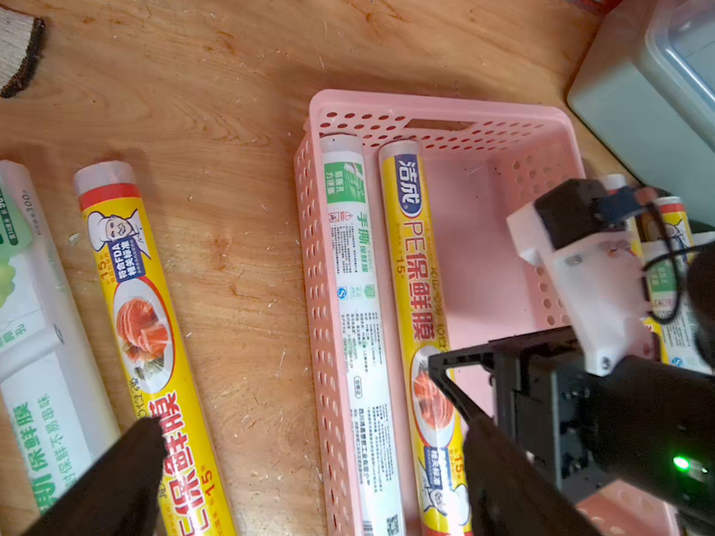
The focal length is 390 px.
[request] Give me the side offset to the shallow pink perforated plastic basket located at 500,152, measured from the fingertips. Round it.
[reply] 20cm to the right
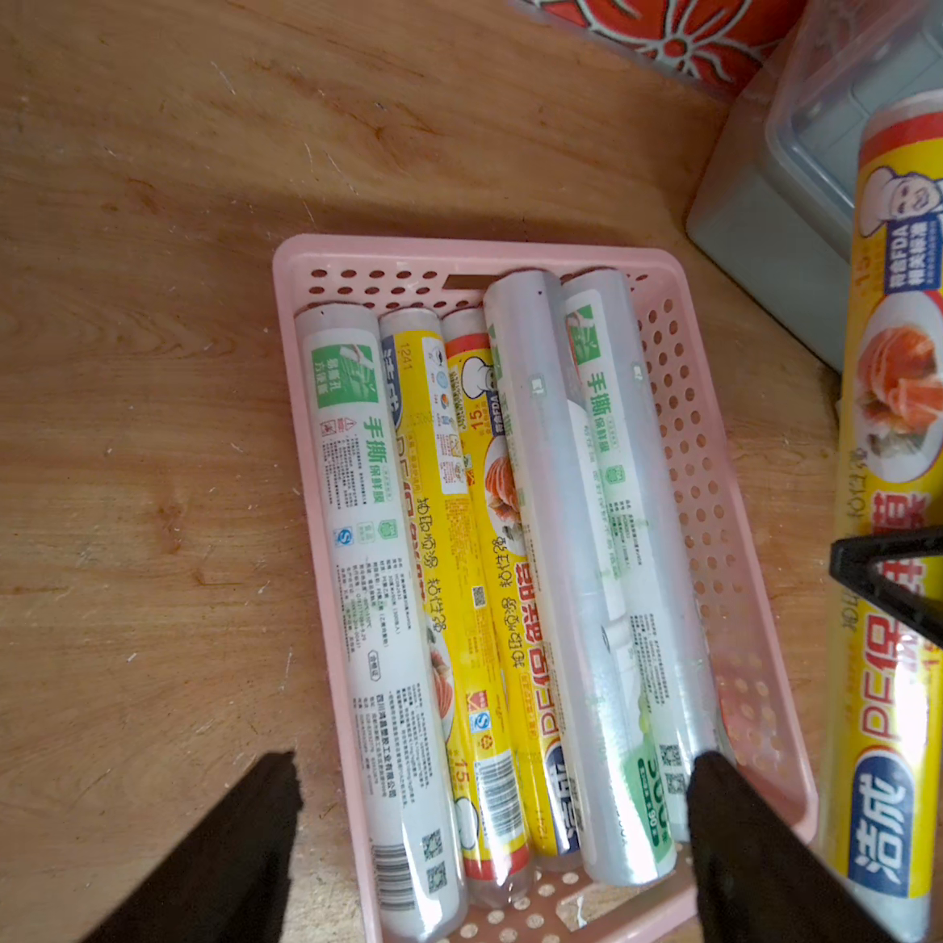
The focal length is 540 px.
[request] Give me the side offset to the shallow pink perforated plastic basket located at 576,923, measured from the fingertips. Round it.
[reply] 5cm to the right
